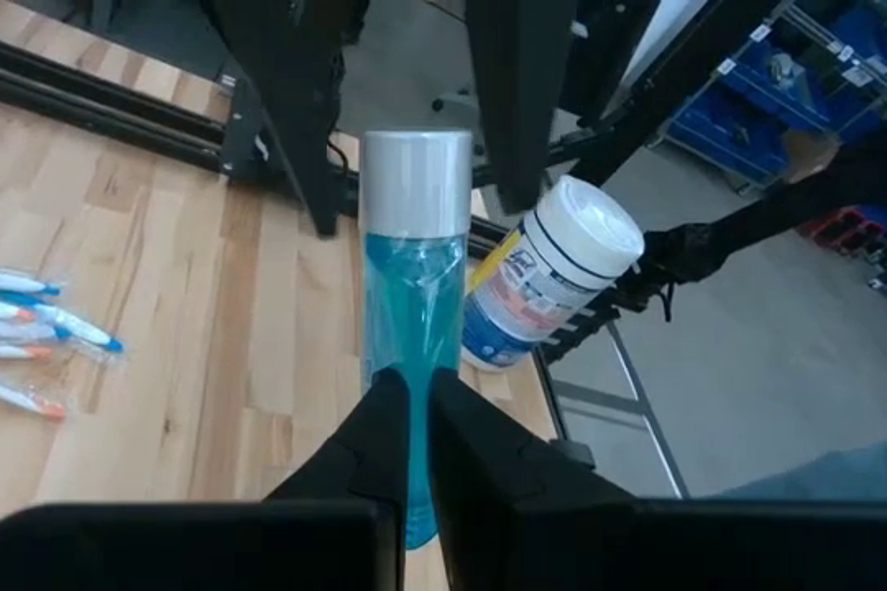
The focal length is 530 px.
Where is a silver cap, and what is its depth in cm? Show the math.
Pixel: (416, 161)
Endpoints: (360, 183), (470, 183)
Size in pixels = 470 - 360 = 110 px
Actual size ~ 2.2 cm
Distance = focal length * actual size / size in pixels = 530 * 2.2 / 110 = 10.6 cm
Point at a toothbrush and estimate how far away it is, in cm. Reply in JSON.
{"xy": [28, 401], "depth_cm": 37.5}
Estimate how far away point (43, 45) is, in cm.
61.6
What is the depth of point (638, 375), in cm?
247.1
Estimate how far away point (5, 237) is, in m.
0.448
